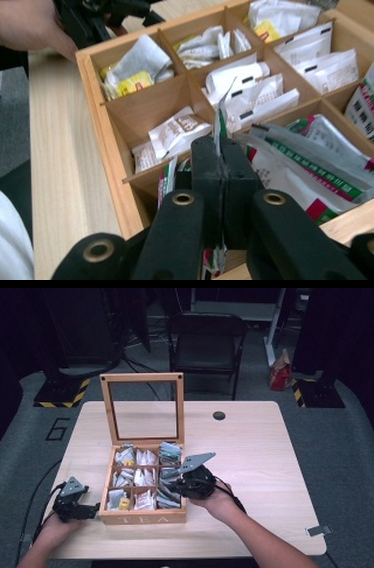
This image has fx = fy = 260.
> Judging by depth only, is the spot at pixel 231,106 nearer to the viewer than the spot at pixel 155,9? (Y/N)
Y
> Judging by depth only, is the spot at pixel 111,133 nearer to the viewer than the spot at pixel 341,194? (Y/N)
N
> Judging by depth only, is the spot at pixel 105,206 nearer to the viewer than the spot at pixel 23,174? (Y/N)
Y
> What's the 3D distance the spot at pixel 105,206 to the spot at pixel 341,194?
Straight line: 18.1 cm.
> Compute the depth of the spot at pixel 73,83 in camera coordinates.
The depth is 33.2 cm.
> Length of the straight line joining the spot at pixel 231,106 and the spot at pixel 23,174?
I'd say 29.1 cm.
